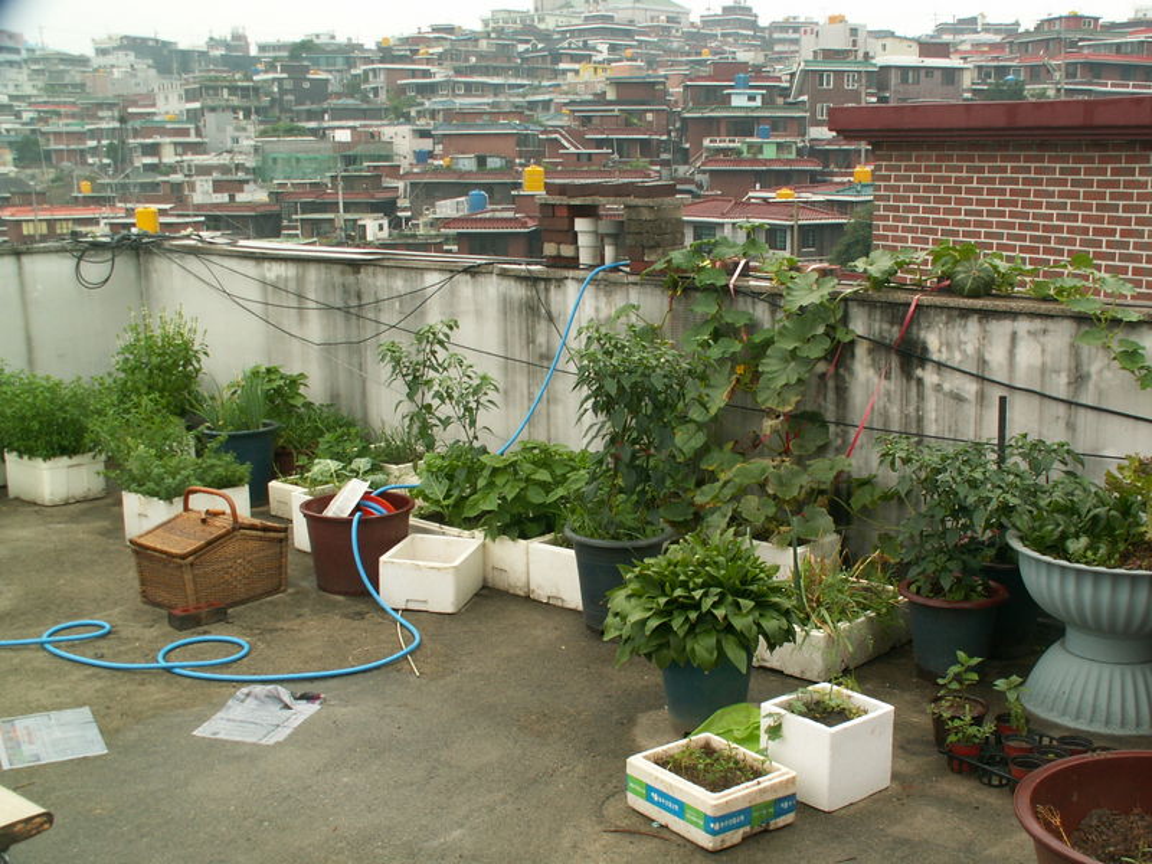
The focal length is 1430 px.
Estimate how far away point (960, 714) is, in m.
3.866
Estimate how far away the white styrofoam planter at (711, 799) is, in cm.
356.6
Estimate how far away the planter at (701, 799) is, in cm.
356.6
